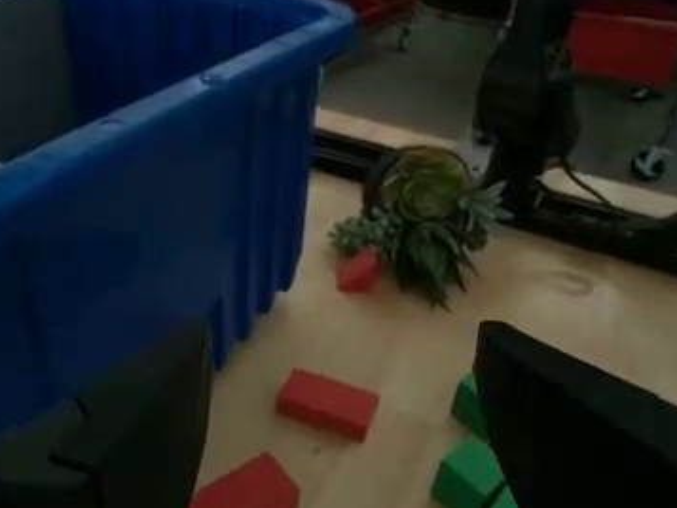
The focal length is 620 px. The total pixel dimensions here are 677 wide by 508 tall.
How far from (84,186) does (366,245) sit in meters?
0.37

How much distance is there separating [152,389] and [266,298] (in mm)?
360

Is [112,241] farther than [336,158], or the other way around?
[336,158]

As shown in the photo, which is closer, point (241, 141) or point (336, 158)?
point (241, 141)

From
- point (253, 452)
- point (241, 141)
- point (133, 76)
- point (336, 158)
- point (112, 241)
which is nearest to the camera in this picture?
point (112, 241)

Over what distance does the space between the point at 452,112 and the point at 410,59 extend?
0.84m

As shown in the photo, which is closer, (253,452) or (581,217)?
(253,452)

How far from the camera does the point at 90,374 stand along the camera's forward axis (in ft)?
0.83

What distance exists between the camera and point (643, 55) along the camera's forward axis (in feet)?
7.25

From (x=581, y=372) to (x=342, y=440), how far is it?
315mm

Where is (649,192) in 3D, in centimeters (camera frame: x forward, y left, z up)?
(73.1, -35.7, 7.1)

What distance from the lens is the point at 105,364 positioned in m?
0.26

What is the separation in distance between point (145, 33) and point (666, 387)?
46.2cm

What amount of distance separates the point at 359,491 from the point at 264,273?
151mm

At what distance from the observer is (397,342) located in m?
0.47

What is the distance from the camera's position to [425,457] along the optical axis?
0.38m

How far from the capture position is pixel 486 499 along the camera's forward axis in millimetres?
334

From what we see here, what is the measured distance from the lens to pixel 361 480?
1.191ft

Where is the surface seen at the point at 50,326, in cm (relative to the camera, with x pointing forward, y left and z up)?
(21.5, 10.5, -2.6)

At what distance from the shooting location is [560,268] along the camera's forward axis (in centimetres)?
58.8

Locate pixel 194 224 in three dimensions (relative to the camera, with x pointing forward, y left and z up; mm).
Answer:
(290, 70, 14)

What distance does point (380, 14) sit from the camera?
321.5 cm

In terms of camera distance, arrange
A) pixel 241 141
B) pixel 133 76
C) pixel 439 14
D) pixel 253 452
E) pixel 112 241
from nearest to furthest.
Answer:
pixel 112 241 < pixel 241 141 < pixel 253 452 < pixel 133 76 < pixel 439 14
